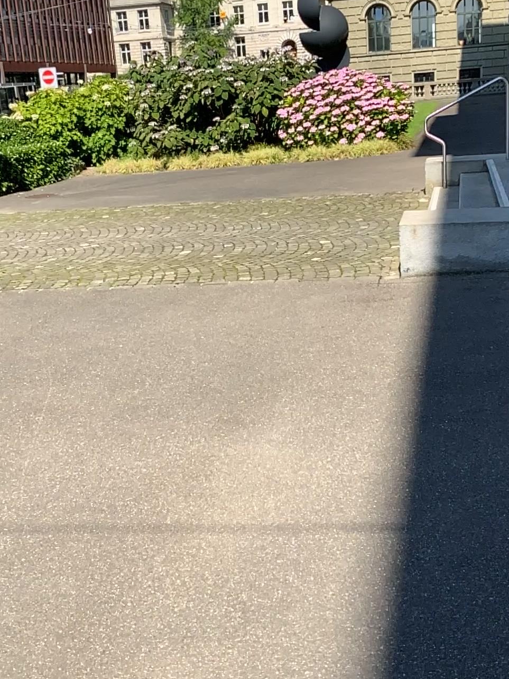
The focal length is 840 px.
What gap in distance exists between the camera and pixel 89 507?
3286 mm

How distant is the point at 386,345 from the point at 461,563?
221cm

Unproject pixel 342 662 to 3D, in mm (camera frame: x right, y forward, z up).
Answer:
(238, 2327, -864)

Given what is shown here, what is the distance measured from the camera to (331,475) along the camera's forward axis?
338 centimetres

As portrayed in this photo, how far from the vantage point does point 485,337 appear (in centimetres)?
476

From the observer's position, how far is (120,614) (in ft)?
8.59

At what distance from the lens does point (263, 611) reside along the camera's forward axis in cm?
258

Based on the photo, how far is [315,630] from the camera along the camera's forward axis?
2.47 m

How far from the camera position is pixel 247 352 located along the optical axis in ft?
16.2

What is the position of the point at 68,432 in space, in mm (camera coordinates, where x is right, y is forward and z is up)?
(-861, 3991, -429)

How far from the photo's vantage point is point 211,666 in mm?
2367

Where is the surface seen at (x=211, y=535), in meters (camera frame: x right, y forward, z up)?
(-0.15, 3.04, -0.69)

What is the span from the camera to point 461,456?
134 inches
